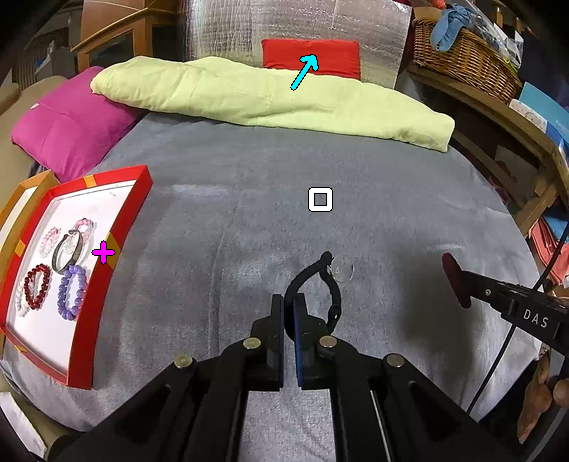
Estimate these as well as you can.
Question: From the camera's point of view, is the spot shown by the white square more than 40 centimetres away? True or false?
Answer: False.

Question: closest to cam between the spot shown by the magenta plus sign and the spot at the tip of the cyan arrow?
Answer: Comparing the spot shown by the magenta plus sign and the spot at the tip of the cyan arrow, the smaller distance from the camera belongs to the spot shown by the magenta plus sign.

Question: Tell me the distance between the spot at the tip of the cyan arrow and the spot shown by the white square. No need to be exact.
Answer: The segment joining the spot at the tip of the cyan arrow and the spot shown by the white square has a length of 81 centimetres.

